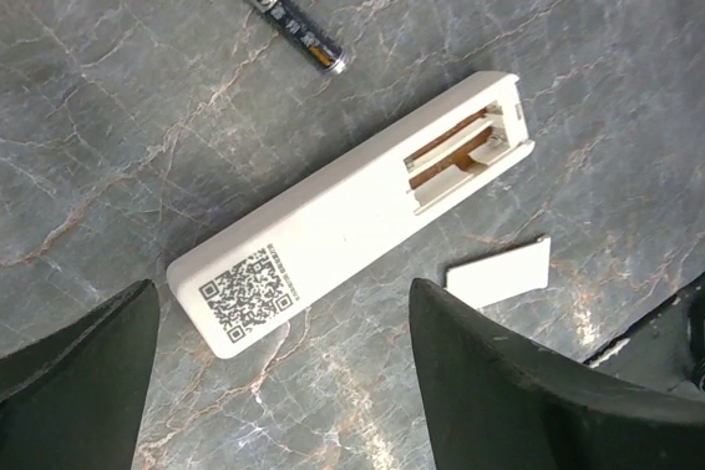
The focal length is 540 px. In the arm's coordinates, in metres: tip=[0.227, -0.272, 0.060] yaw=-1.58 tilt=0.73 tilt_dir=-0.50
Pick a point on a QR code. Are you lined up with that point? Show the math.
QR code: pixel (248, 293)
Going straight down, the gripper lands at: (246, 260)
Gap right in the image ≈ 0.001 m
Gap up in the image ≈ -0.012 m
Image right, in the arm's axes = (cos(yaw), sin(yaw)) = (cos(-1.58), sin(-1.58)) = (-0.009, -1.000)
Image up, in the arm's axes = (-sin(yaw), cos(yaw)) = (1.000, -0.009)
Move = gap right × image right + gap up × image up = 0.001 × (-0.009, -1.000) + (-0.012) × (1.000, -0.009) = (-0.012, -0.001) m
New position = tip + move = (0.227, -0.272) + (-0.012, -0.001) = (0.215, -0.273) m
Length of the move = √((-0.012)² + (-0.001)²) = 0.012 m
Lined up (within 0.02 m)? 0.012 < 0.02, so yes
